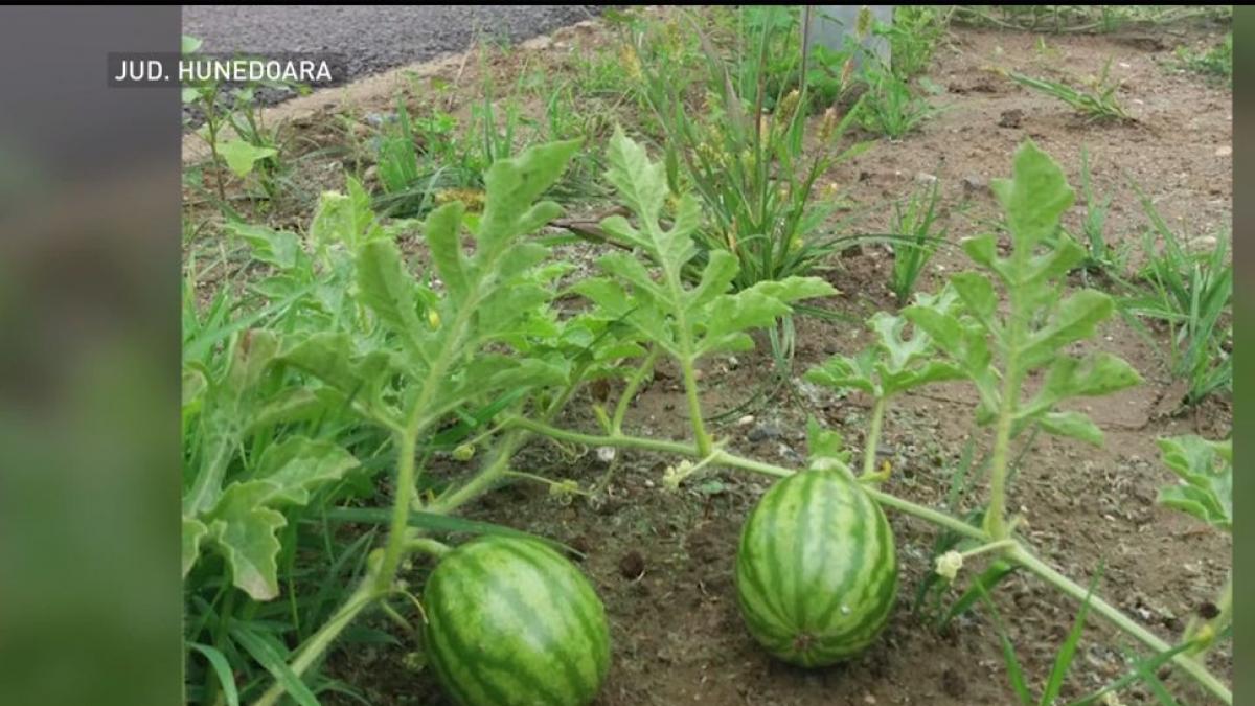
(1) Give me the width of the striped watermelon at (815, 568), please.
A) 1 inch
B) 4 inches
C) 2 inches
Solution: B
(2) Estimate the distance from the camera to the green leaf at (648, 206).
A) 51 inches
B) 11 inches
C) 24 inches
D) 5 inches
Solution: A
(3) Give the depth of the grass blade at (1069, 645) relative to the camera.
A) 16 inches
B) 42 inches
C) 26 inches
D) 10 inches
Solution: B
